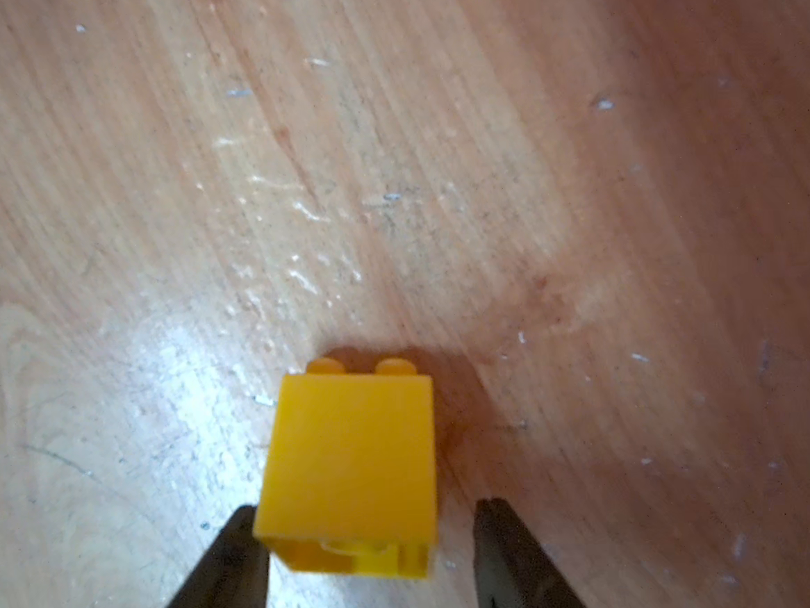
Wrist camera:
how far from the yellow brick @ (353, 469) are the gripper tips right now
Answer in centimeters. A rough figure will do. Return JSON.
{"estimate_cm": 2}
